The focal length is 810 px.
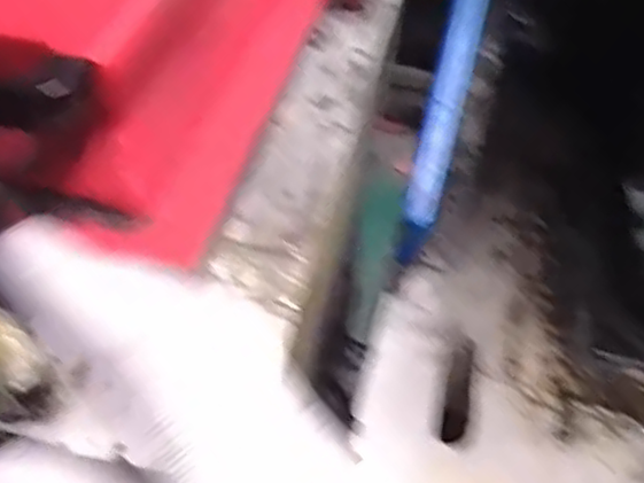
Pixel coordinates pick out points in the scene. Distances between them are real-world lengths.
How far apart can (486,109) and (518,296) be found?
9.17 inches

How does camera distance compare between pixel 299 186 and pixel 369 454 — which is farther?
pixel 299 186

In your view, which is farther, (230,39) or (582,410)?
(230,39)

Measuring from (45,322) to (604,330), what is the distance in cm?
39.0

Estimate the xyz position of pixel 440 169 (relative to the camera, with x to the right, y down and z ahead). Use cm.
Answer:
(7.7, -4.7, 53.0)

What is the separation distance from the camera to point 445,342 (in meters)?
0.482

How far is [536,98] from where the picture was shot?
2.311 ft

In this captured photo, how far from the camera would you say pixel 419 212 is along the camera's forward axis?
20.25 inches

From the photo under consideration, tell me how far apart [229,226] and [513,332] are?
0.197 m

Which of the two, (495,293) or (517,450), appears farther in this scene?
(495,293)

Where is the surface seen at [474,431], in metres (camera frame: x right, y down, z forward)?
(0.082, 0.102, 0.432)

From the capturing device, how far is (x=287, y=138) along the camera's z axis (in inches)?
25.19

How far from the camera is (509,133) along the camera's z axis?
676mm

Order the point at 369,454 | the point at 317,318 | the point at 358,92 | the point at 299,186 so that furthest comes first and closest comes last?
the point at 358,92 > the point at 299,186 > the point at 317,318 > the point at 369,454

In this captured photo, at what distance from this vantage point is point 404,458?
412 mm

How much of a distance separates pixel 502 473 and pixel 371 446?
0.223 ft

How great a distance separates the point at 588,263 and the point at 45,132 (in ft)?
1.151

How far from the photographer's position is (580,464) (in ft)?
1.387

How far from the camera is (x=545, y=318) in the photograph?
50.7 cm

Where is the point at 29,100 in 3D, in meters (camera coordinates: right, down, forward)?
(-0.151, -0.073, 0.413)

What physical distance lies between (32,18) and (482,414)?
0.387 meters

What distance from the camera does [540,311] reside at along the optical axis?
0.510 meters

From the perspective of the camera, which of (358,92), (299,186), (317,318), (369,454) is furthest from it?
(358,92)
